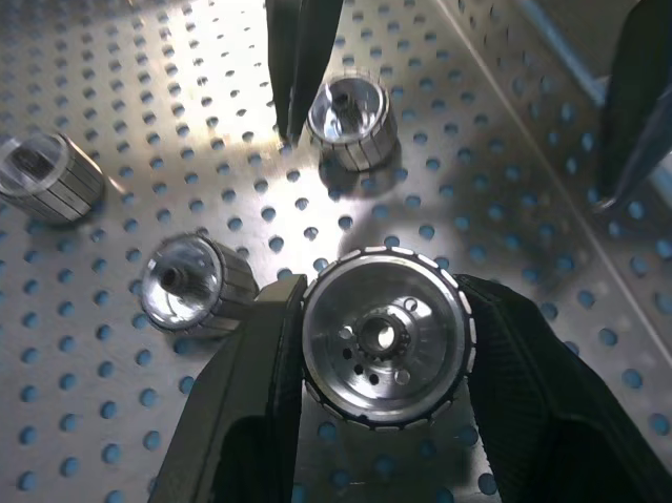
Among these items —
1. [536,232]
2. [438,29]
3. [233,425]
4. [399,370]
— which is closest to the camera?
[233,425]

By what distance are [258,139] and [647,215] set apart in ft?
0.524

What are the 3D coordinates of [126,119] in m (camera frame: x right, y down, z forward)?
(-0.107, -0.068, 0.210)

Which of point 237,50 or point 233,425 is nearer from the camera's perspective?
point 233,425

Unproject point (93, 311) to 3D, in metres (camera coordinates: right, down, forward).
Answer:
(-0.100, 0.025, 0.168)

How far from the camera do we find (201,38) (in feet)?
0.746

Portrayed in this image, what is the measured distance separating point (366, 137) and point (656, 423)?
0.140m

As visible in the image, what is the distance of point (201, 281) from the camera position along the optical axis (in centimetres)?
14.1

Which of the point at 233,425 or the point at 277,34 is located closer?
the point at 233,425

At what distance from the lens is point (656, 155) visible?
3.55 inches

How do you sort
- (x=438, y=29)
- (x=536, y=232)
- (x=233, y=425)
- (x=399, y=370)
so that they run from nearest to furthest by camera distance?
(x=233, y=425) → (x=399, y=370) → (x=536, y=232) → (x=438, y=29)

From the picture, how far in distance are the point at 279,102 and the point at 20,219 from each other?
0.157 metres

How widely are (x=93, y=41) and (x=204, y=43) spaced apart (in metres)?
0.068

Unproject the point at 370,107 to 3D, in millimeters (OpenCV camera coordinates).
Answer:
(14, -58, 165)

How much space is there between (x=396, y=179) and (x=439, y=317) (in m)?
0.100

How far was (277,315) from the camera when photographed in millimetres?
87

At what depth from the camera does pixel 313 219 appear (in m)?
0.174

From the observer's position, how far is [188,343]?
15.8 cm

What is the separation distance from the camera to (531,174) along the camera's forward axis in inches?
6.70

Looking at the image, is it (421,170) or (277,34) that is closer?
(277,34)

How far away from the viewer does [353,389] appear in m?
0.091

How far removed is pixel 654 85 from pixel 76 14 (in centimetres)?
29.3

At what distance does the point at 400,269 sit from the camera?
9.1 cm
